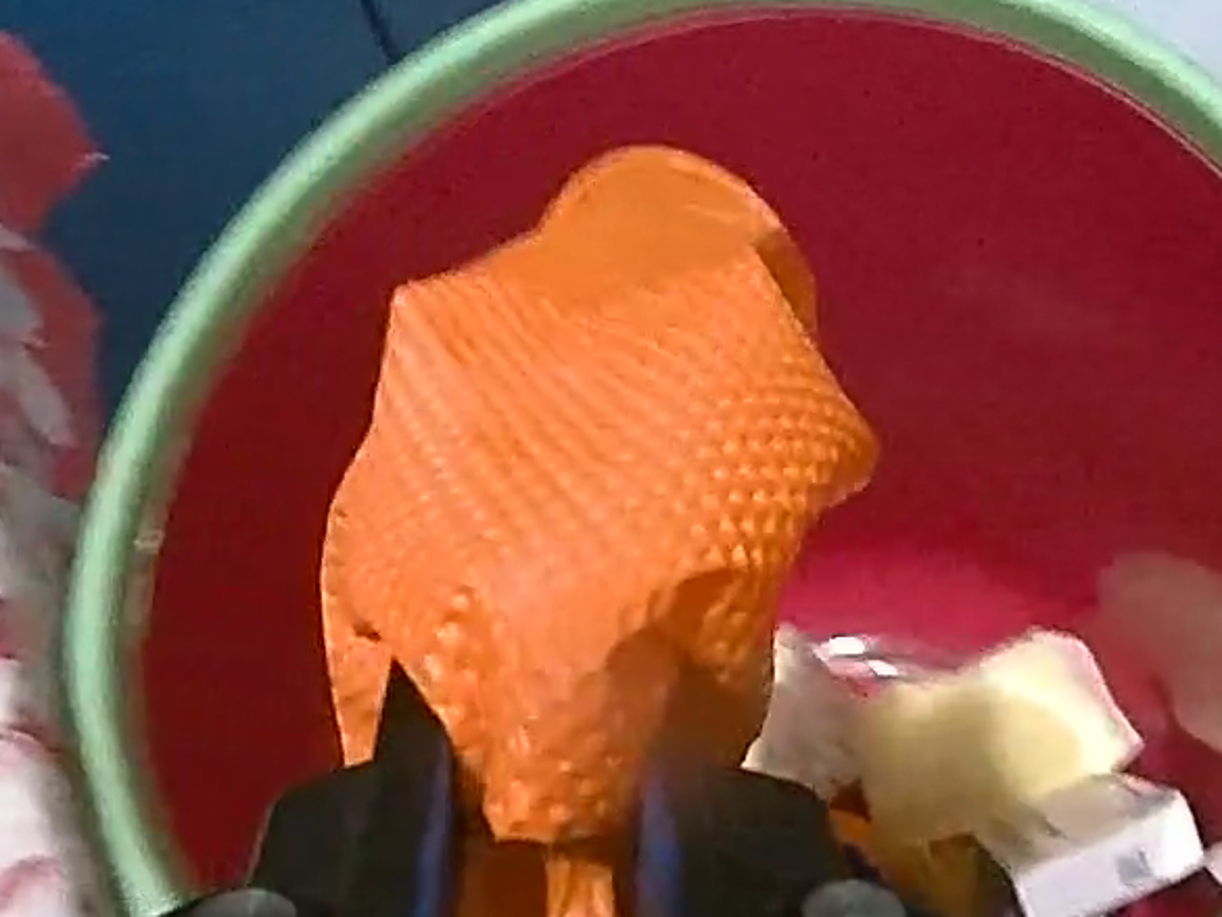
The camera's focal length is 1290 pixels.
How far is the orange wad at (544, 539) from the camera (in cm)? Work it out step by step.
Actual span ≈ 4.4 cm
Edge pixels: (353, 455), (774, 640)
Span in pixels = √((774 - 353)² + (640 - 455)²) = 460 px
Depth = focal length · actual span / span in pixels = 1290 · 4.4 / 460 = 12.3 cm
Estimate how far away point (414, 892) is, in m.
0.083
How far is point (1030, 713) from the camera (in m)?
0.371
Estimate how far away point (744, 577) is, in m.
0.114
